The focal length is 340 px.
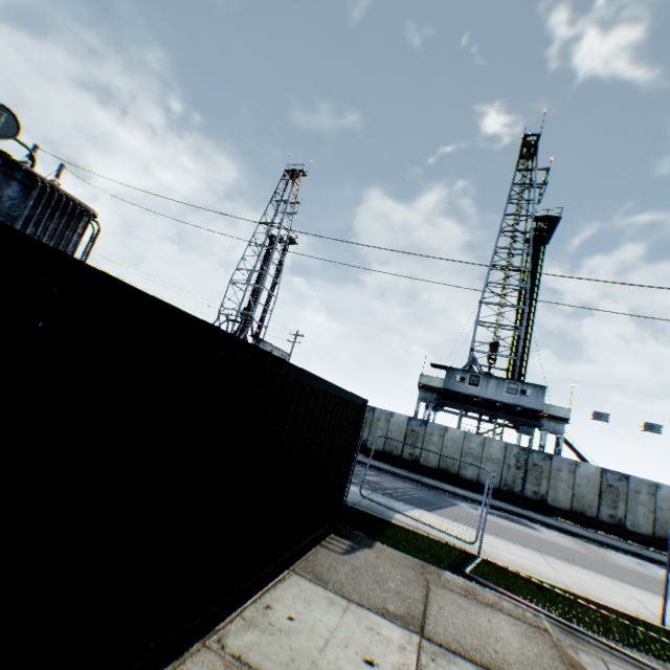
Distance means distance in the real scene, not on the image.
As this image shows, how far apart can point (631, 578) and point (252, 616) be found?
561 inches

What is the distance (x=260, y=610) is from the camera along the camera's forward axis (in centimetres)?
415

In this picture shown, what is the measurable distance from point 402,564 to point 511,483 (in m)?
16.9

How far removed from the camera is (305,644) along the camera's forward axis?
380 centimetres

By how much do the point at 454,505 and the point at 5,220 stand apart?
1928cm

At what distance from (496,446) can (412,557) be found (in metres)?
16.3

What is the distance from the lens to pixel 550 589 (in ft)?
26.4

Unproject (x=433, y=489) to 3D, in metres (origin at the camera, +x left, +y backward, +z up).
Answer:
(-5.49, -18.58, -8.56)

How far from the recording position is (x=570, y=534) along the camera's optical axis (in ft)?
53.6

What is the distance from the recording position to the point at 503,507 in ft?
58.3

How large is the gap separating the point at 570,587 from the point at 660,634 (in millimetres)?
1614

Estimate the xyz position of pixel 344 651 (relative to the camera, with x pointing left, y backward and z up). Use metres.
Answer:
(-0.11, -3.86, -3.65)

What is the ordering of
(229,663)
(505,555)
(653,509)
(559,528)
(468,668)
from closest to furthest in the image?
(229,663) → (468,668) → (505,555) → (559,528) → (653,509)

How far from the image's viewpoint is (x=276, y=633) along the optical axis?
12.6 ft

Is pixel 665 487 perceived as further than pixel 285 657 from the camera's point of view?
Yes

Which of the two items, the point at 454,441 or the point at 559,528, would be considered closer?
the point at 559,528

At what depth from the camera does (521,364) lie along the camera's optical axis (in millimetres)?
29766

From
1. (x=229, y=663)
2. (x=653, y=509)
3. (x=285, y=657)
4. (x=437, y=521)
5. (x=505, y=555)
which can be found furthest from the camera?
(x=653, y=509)

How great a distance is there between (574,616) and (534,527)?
35.6 feet

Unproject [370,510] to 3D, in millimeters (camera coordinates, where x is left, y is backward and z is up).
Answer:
(-1050, -10031, -5251)

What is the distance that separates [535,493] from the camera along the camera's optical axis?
1973 centimetres

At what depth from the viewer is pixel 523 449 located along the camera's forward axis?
20531 mm

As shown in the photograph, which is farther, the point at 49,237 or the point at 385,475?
the point at 385,475
